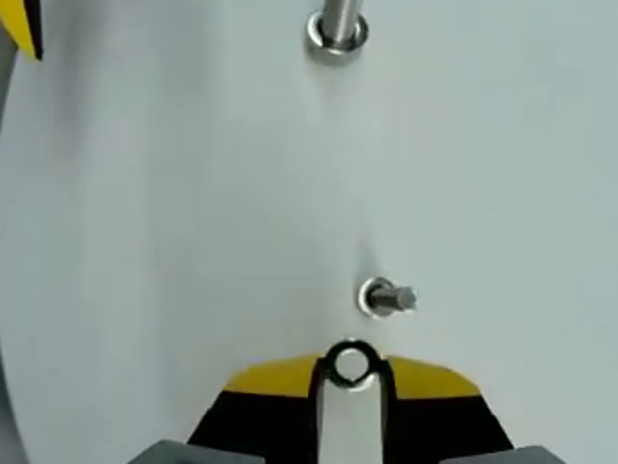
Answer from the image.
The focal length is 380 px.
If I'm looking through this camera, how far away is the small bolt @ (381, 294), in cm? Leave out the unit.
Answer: 17.4
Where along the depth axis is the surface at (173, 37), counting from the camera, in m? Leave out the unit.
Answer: 0.212
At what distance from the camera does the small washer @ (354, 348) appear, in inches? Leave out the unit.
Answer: 5.3
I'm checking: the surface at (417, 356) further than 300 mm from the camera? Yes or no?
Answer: no
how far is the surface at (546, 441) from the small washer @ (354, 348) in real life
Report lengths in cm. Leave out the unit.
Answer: 16.8
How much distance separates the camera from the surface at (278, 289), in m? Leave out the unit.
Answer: 0.192
